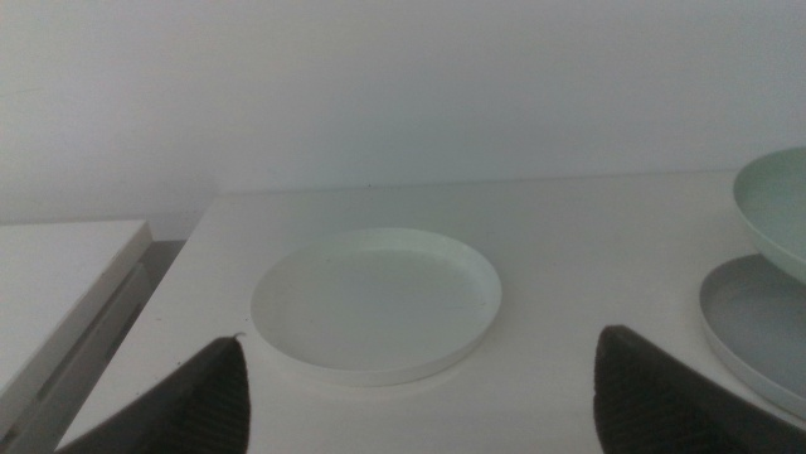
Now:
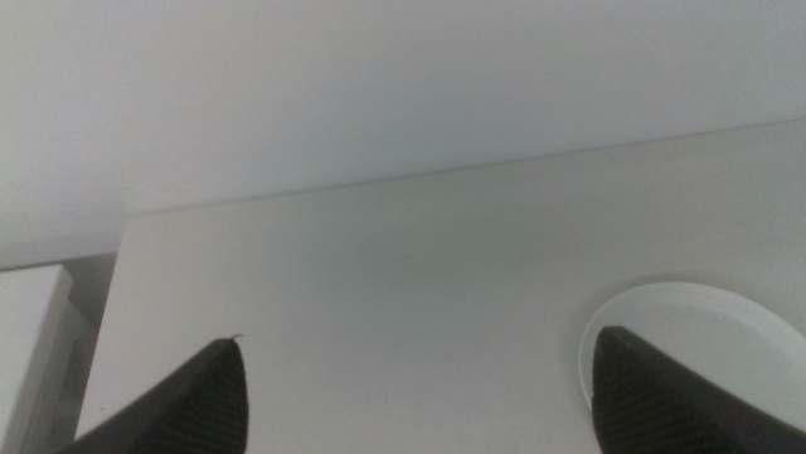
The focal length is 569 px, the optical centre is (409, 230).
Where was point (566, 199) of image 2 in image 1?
[652, 203]
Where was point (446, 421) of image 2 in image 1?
[522, 354]
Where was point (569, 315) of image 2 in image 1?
[666, 283]
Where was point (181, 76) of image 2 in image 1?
[287, 37]
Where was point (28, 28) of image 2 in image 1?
out of view
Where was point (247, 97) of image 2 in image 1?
[341, 68]
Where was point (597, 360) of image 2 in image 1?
on the gripper
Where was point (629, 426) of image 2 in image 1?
on the gripper
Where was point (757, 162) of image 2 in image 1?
out of view
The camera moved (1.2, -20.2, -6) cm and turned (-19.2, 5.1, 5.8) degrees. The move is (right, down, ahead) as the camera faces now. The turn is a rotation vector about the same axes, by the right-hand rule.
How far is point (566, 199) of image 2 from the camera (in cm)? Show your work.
In image 1: (652, 203)
Lens distortion: small
With the camera's turn undone = (652, 203) rotated by (19.2, -5.1, -5.8) degrees = (597, -18)
Shift in y = -18 - 199 = -217 px
Pixels from centre = -18 - 230 = -248 px
Depth = (focal length * move down - pixels from centre * move ahead) / shift = (569 * (-20.2) - (-248) * (-6)) / (-217) = (-11493.8 - 1488) / (-217) = -12981.8 / (-217) = 59.8 cm
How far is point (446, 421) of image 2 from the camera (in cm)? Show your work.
In image 1: (522, 354)
Lens distortion: small
With the camera's turn undone = (522, 354) rotated by (19.2, -5.1, -5.8) degrees = (471, 152)
Shift in y = 152 - 421 = -269 px
Pixels from centre = 152 - 230 = -78 px
Depth = (focal length * move down - pixels from centre * move ahead) / shift = (569 * (-20.2) - (-78) * (-6)) / (-269) = (-11493.8 - 468) / (-269) = -11961.8 / (-269) = 44.5 cm
